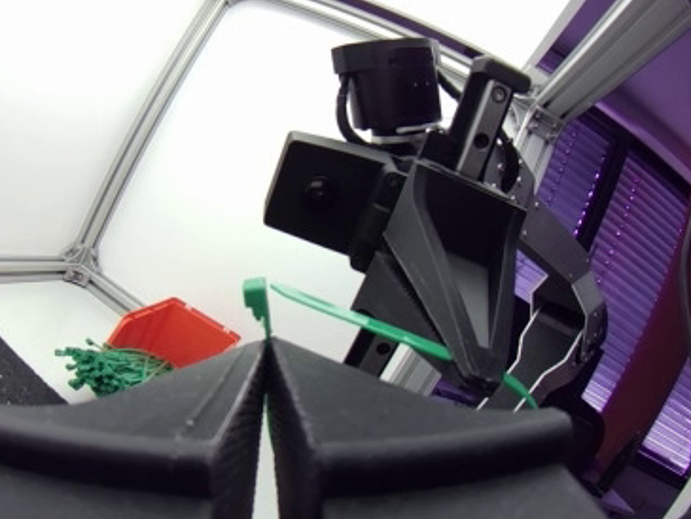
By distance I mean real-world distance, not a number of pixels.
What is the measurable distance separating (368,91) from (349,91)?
1.5cm

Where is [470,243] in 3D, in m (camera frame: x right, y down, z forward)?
(0.046, -0.005, 0.153)

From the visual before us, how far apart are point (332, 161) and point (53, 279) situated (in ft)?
2.65

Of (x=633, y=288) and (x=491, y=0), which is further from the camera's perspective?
(x=633, y=288)

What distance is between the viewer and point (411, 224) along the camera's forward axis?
0.466 ft

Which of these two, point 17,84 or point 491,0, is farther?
point 491,0

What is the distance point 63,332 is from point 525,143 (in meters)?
0.89

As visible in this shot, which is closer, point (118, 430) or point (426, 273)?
point (118, 430)

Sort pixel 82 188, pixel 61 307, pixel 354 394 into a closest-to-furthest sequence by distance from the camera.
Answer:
pixel 354 394
pixel 61 307
pixel 82 188

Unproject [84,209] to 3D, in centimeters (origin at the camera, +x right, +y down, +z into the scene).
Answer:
(-55.5, -10.4, 79.1)

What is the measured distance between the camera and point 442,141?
6.50 inches

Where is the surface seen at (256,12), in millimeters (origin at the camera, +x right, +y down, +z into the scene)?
(-176, -541, 814)

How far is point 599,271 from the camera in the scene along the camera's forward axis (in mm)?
2391

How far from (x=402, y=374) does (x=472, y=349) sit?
69.2 cm

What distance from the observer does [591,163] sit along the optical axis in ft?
7.86

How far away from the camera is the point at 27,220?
634mm

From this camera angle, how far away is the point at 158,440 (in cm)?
3.8

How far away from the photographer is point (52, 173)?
643 millimetres

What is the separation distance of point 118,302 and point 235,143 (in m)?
0.42

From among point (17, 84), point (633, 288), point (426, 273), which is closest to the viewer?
point (426, 273)

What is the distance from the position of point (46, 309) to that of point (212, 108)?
522 mm

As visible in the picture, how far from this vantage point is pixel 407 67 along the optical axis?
0.23 metres

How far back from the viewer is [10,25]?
0.39 m
